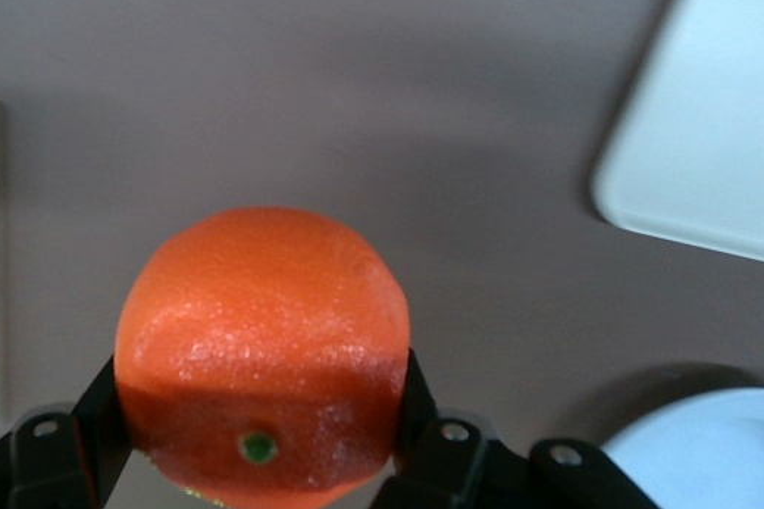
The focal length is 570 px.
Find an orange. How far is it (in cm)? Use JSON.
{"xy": [262, 344], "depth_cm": 11.4}
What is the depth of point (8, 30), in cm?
31.4
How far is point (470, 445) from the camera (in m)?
0.108
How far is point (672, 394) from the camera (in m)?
0.432
